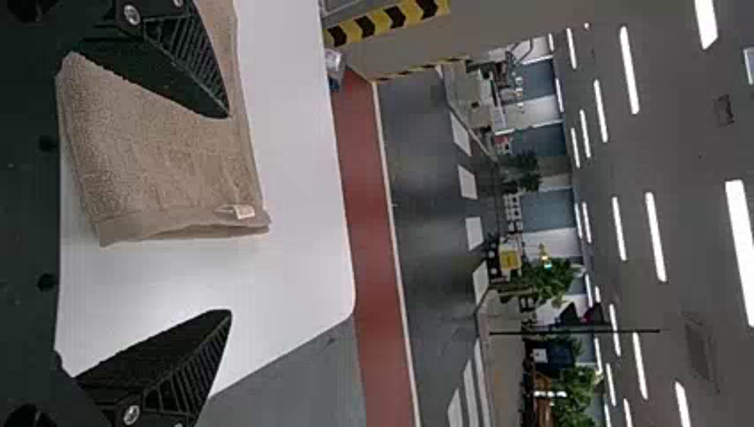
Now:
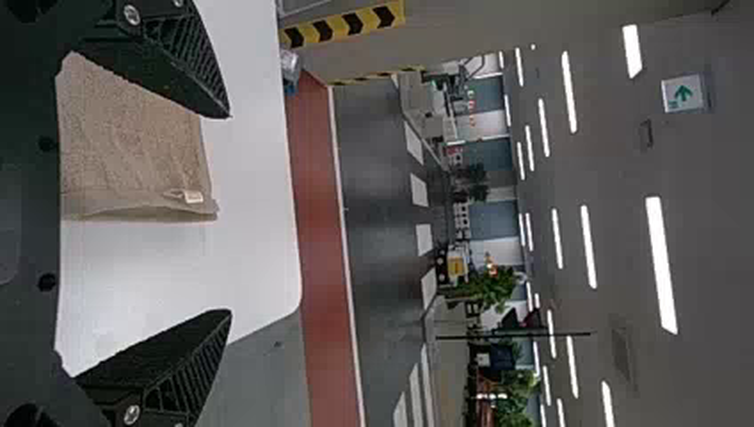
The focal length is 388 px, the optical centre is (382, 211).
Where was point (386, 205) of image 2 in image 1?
[434, 199]
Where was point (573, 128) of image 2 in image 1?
[635, 109]
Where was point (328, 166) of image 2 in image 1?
[375, 163]
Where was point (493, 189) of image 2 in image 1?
[546, 178]
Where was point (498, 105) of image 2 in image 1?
[549, 90]
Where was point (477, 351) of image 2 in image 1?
[533, 346]
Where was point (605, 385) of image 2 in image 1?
[678, 385]
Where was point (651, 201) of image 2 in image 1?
[732, 186]
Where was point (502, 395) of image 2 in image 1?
[561, 393]
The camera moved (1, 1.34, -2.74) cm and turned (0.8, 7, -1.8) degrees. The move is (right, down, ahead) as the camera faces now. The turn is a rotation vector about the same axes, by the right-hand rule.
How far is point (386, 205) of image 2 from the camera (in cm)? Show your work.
Match in image 1: (434, 199)
Lens distortion: small
With the camera's turn undone = (434, 199) rotated by (-0.8, -7, 1.8) degrees = (387, 205)
Shift in x = 387 - 386 = 1 px, too small to triangulate
Depth by eye ≈ 494.7 cm
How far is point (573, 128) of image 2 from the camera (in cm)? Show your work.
Match in image 1: (635, 109)
Lens distortion: small
With the camera's turn undone = (635, 109) rotated by (-0.8, -7, 1.8) degrees = (574, 128)
Shift in x = 574 - 573 = 1 px, too small to triangulate
Depth by eye ≈ 610.4 cm
